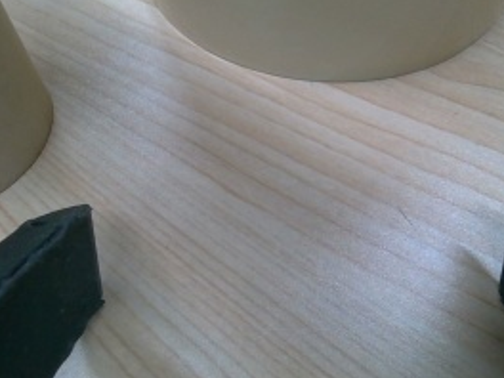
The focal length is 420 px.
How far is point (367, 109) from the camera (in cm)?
11.9
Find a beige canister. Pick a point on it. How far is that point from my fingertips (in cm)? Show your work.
Where the fingertips would meet: pixel (295, 211), depth ~ 11.2 cm
Beige canister: pixel (323, 20), depth ~ 10.6 cm
Ahead = object depth - fingertip depth = 10.6 - 11.2 = -0.6 cm
Right of the fingertips ~ 0.7 cm
Down from the fingertips ~ -4.9 cm
Distance = sqrt(ahead**2 + right**2 + down**2) = sqrt((-0.6)**2 + 0.7**2 + (-4.9)**2) = 5.0 cm
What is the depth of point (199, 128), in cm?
11.6
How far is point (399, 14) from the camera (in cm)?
10.4
